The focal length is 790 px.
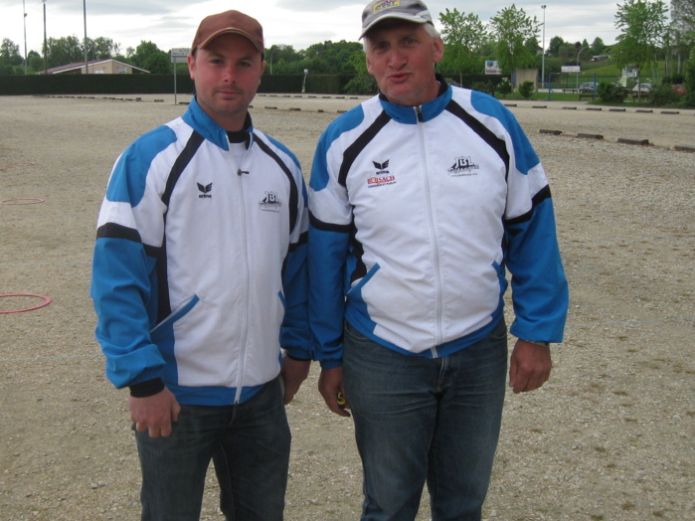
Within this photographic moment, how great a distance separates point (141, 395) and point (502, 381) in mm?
1075

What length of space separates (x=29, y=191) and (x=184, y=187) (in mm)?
9874

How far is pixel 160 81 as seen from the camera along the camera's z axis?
62636 millimetres

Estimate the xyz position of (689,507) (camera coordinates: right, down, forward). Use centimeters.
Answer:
(138, 100, 331)

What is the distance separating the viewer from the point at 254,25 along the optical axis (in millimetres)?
2323

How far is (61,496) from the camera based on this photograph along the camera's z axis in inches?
129

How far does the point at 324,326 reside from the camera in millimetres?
2439

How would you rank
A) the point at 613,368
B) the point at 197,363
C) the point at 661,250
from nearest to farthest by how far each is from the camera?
the point at 197,363 → the point at 613,368 → the point at 661,250

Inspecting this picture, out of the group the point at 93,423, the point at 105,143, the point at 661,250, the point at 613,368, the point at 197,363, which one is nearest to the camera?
the point at 197,363

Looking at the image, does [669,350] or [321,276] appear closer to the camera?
[321,276]

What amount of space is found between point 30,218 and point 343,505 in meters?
7.13

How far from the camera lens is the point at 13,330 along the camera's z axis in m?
5.36

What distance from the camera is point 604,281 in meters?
6.65

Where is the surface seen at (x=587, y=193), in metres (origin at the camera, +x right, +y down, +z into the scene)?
(3.29, -0.93, 11.04)

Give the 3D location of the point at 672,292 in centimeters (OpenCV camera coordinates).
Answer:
(253, 25, 633)

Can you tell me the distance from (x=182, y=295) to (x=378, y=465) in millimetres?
768

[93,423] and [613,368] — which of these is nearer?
[93,423]

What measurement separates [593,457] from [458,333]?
5.84ft

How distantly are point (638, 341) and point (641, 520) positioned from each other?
2234 mm

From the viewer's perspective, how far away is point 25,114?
29839 millimetres

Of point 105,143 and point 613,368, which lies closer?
point 613,368

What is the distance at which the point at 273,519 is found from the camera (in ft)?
7.92

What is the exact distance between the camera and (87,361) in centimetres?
484
